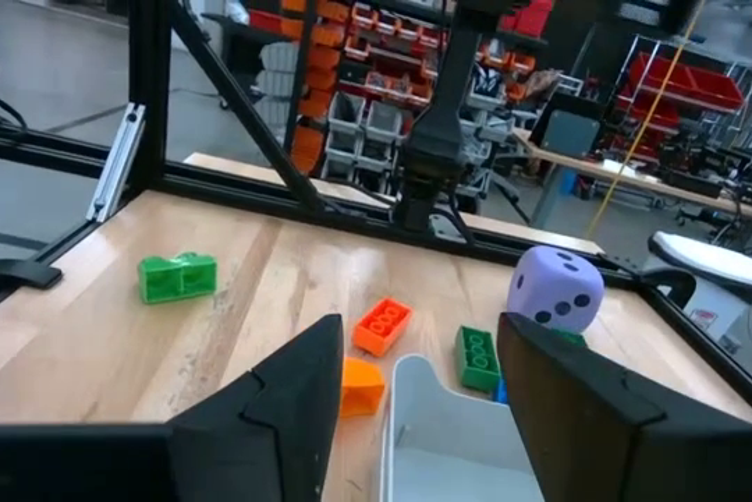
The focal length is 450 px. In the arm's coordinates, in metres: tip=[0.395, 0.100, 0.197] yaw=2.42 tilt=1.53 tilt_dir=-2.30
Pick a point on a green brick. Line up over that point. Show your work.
Green brick: at (180, 278)
Going straight down, the gripper lands: below the image
Error right in the image ≈ -0.159 m
Error up in the image ≈ 0.267 m
Image right, in the arm's axes = (cos(yaw), sin(yaw)) = (cos(2.42), sin(2.42)) = (-0.751, 0.661)
Image up, in the arm's axes = (-sin(yaw), cos(yaw)) = (-0.661, -0.751)
Move = error right * image right + error up * image up = -0.159 * (-0.751, 0.661) + 0.267 * (-0.661, -0.751) = (-0.057, -0.306) m
Target = tip + move = (0.395, 0.100) + (-0.057, -0.306) = (0.338, -0.206) m
Distance to move = sqrt((-0.057)^2 + (-0.306)^2) = 0.311 m
Lined up already (within 0.02 m)? 0.311 >= 0.02, so no
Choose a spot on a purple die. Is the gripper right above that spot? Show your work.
Purple die: at (557, 287)
Going straight down, the gripper lands: below the image
Error right in the image ≈ 0.211 m
Error up in the image ≈ 0.334 m
Image right, in the arm's axes = (cos(yaw), sin(yaw)) = (cos(2.42), sin(2.42)) = (-0.751, 0.661)
Image up, in the arm's axes = (-sin(yaw), cos(yaw)) = (-0.661, -0.751)
Move = error right * image right + error up * image up = 0.211 * (-0.751, 0.661) + 0.334 * (-0.661, -0.751) = (-0.379, -0.111) m
Target = tip + move = (0.395, 0.100) + (-0.379, -0.111) = (0.016, -0.011) m
Distance to move = sqrt((-0.379)^2 + (-0.111)^2) = 0.395 m
Lined up (within 0.02 m)? 0.395 >= 0.02, so no
